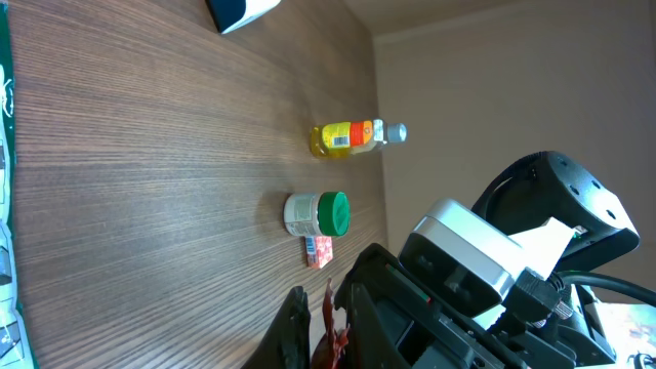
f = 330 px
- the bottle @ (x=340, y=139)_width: 5 cm.
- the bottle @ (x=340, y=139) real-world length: 16 cm.
